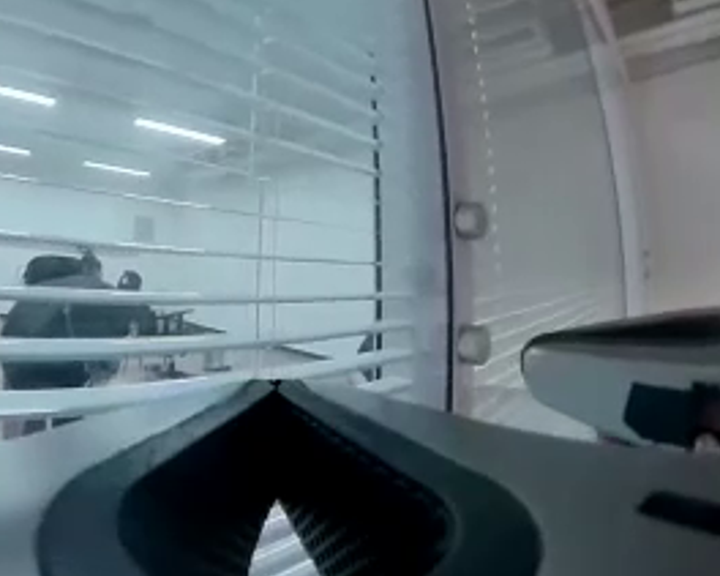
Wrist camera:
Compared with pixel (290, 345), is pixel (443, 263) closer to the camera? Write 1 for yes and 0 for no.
0
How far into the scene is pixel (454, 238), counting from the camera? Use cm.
32.7 cm
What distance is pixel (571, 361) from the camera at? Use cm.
15.0 cm
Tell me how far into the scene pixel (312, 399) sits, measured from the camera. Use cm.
10.3 cm
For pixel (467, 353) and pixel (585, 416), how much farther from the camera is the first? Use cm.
18.7 cm
